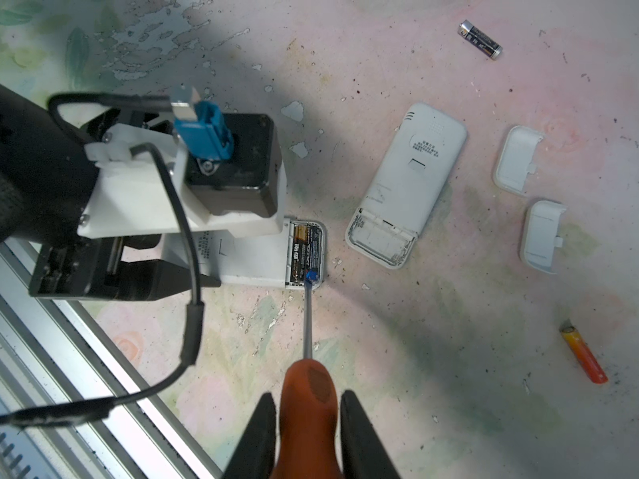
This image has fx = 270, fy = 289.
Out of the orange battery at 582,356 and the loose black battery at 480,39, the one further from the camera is the loose black battery.
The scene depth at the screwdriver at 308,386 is 3.3 inches.
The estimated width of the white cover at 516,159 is 1.1 inches.
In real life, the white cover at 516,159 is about 2.4 inches long.
